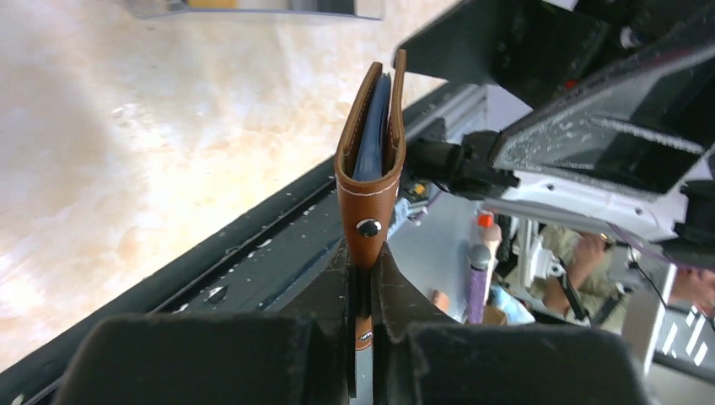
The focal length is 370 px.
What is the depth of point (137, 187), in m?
0.250
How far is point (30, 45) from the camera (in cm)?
19.3
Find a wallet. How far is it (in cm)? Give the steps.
Position in the image: (371, 151)
Opposite edges: (334, 162), (399, 176)
Size in the image = √((399 − 334)² + (176 − 162)²) = 66 px
Actual size ≈ 1.7 cm
Distance = focal length × actual size / size in the image = 370 × 1.7 / 66 = 9.5 cm
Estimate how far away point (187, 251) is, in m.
0.294
